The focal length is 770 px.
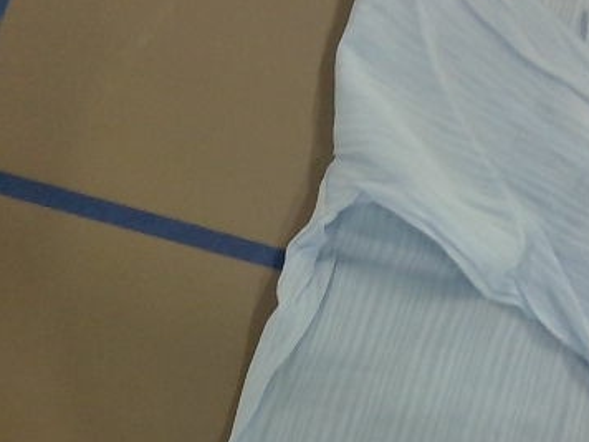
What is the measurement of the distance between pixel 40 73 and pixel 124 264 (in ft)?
0.306

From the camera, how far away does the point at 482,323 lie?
0.354 metres

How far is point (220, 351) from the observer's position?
0.325m

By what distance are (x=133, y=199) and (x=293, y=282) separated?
7.8 centimetres

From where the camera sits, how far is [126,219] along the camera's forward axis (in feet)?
1.090

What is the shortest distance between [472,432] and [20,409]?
19.3 cm

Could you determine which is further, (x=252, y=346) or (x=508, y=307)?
(x=508, y=307)

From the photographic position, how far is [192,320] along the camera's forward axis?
32.6cm

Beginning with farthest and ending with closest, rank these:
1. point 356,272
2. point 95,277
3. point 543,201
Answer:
point 543,201
point 356,272
point 95,277

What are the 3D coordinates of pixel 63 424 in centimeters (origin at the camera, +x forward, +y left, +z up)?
(30.4, 9.2, -8.1)

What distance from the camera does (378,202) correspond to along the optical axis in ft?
1.079

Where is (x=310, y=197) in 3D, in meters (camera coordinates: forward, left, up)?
(0.353, -0.007, 0.011)

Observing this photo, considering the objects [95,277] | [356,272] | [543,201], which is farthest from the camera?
[543,201]

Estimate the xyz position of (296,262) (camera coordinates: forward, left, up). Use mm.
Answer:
(337, -1, -18)

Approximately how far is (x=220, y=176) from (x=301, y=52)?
75 millimetres

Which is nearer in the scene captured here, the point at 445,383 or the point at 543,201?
the point at 445,383

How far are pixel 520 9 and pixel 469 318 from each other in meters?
0.167

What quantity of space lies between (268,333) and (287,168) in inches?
3.07

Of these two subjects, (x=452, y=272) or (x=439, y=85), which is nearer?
(x=452, y=272)

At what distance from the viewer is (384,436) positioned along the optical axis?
0.330 m

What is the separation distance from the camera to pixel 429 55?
38.6cm

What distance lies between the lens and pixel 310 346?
1.092 feet

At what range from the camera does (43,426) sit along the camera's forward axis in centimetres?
30.2
